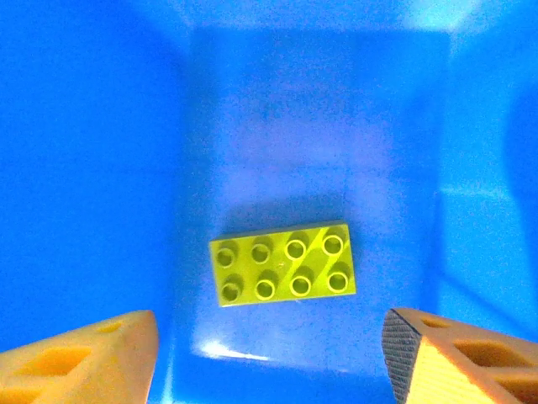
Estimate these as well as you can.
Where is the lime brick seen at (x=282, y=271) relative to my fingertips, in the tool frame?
0.6 centimetres right, 2.3 centimetres down and 5.5 centimetres forward
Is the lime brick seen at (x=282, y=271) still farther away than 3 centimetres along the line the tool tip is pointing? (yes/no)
Yes
